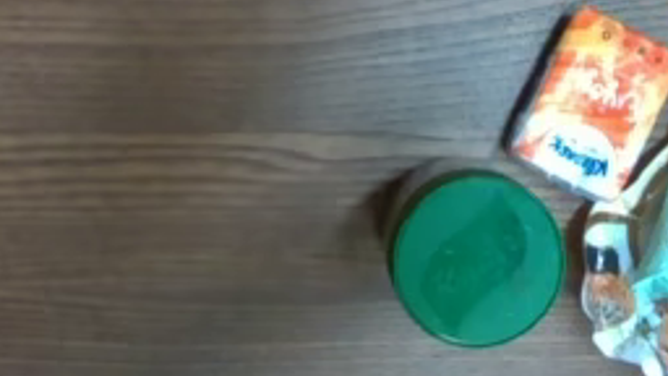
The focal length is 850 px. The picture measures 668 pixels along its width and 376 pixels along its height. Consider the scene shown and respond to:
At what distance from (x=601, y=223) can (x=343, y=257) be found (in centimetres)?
12.1

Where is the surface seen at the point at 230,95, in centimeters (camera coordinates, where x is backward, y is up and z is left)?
(-39.6, 4.2, 4.5)

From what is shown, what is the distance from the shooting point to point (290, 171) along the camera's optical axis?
15.69 inches

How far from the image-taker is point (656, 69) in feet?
1.167

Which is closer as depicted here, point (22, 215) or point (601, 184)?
point (601, 184)

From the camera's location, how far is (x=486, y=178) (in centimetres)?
31.3

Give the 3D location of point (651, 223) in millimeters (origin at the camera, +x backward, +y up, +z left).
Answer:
(-369, -16, -143)

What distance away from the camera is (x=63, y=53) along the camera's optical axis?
396mm

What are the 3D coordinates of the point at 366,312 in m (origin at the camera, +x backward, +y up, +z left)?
(-0.405, -0.058, -0.017)

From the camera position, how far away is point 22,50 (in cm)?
39.7

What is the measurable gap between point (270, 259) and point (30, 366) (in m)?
0.117

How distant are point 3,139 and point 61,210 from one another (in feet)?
0.130

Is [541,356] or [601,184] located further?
[541,356]

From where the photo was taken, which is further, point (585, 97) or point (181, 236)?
point (181, 236)

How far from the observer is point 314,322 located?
0.406 meters

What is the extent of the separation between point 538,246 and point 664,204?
0.089m

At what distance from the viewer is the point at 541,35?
388 millimetres

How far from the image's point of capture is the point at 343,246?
402mm

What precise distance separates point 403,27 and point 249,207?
10.9 cm

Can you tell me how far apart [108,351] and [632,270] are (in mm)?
242

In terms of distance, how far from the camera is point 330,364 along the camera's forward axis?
408 millimetres
